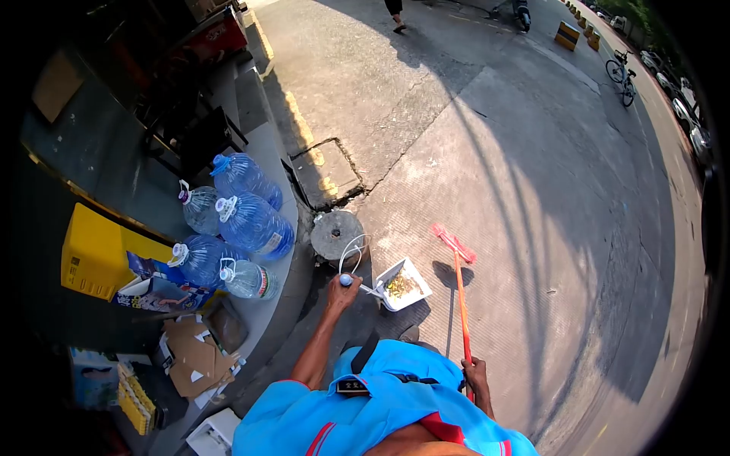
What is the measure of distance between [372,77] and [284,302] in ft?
6.988

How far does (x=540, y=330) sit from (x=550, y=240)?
649 millimetres

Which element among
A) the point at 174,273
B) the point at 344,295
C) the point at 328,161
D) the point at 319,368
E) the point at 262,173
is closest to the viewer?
the point at 319,368

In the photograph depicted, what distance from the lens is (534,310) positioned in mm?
1151

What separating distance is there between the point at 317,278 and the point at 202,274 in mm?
794

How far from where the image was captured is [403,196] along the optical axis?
5.177 feet

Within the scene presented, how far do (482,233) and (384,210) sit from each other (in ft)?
2.270

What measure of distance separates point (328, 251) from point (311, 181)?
0.714m

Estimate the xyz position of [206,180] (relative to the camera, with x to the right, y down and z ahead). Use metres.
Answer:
(-1.012, -0.274, 1.238)

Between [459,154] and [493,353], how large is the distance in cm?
143.7

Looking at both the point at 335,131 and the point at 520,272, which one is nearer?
the point at 520,272

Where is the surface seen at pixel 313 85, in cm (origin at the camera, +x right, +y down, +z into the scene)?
(-51.1, -140.1, 204.0)

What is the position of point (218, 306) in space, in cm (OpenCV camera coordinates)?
(-79.9, 45.6, 104.3)

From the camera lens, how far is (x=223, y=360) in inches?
38.43

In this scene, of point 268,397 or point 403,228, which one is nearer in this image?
point 268,397

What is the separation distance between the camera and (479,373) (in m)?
0.488

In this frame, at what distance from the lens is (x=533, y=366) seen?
39.97 inches

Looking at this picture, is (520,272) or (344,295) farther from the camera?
(520,272)

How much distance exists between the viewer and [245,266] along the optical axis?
0.914m

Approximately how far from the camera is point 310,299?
4.913ft

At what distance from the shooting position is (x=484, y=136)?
65.46 inches

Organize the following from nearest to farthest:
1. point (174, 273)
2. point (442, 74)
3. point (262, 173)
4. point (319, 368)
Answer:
point (319, 368), point (174, 273), point (262, 173), point (442, 74)

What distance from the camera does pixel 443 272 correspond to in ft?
4.558
